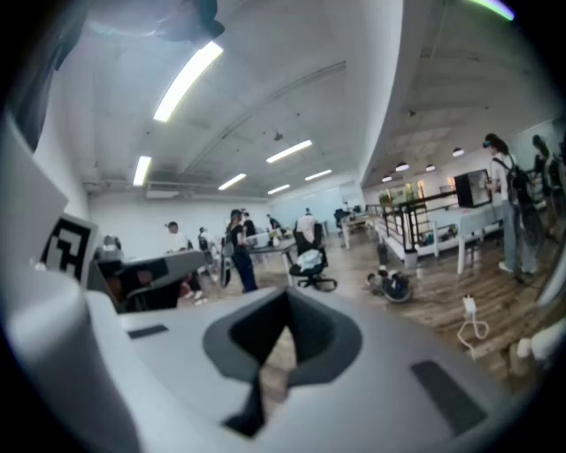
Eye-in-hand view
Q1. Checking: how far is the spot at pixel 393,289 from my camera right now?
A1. 1.18 m

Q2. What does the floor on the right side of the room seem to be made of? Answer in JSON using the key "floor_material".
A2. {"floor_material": "wood or wood-look planks"}

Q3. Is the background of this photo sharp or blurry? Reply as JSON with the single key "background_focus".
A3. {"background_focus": "blurry"}

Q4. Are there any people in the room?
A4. Yes, several people.

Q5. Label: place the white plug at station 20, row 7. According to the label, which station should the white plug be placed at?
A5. The white plug should be placed at station 20.

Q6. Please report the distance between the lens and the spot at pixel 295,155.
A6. 4.90 m

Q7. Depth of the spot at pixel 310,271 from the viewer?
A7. 1.67 m

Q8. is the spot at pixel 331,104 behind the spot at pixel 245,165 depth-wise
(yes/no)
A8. No

